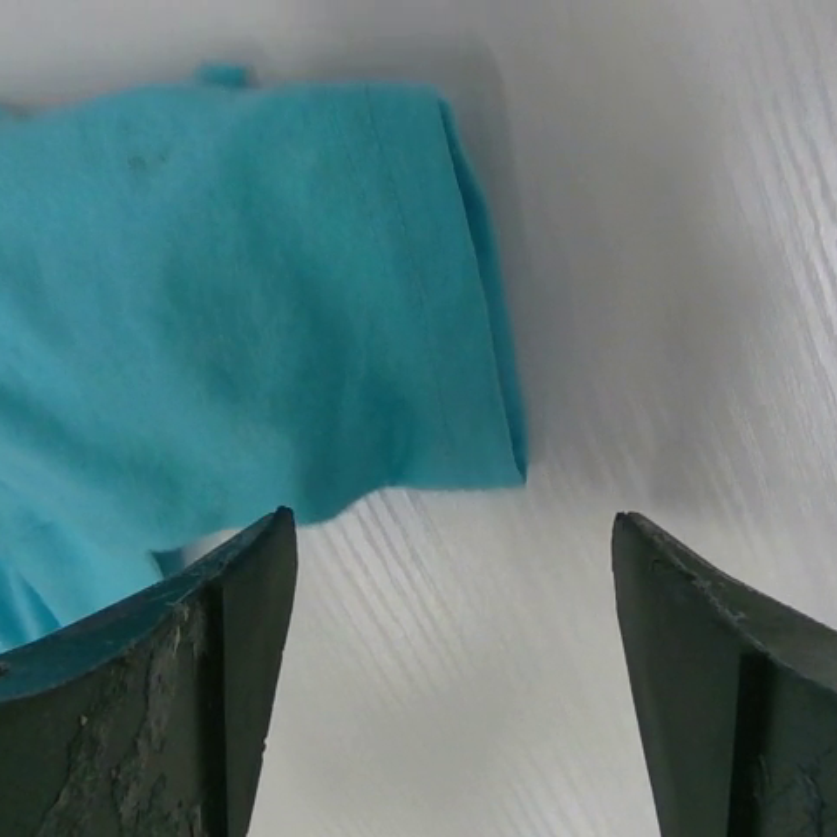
what sideways move puts the gripper in line with the blue cloth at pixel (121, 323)? I need it in inches.
Answer:
Left: 2.6 inches.
Robot self-check: advance 0.8 inches in gripper direction; still short of the blue cloth?
Answer:
Yes.
